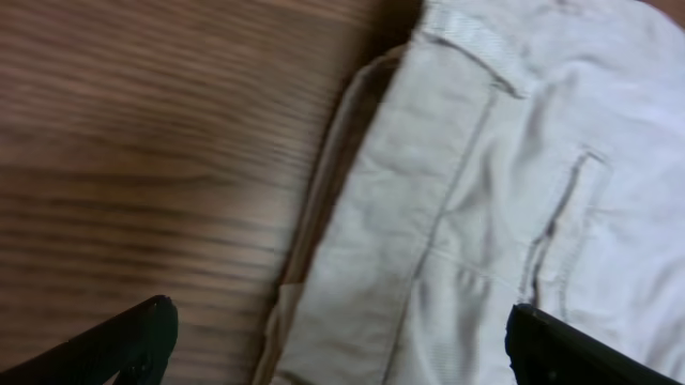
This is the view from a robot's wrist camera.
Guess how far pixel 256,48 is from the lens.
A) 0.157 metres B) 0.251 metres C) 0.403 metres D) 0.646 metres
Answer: A) 0.157 metres
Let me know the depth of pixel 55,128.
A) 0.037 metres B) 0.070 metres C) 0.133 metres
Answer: C) 0.133 metres
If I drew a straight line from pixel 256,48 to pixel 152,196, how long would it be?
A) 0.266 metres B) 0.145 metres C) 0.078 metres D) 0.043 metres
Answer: C) 0.078 metres
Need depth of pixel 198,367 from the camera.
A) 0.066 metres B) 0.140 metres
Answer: B) 0.140 metres
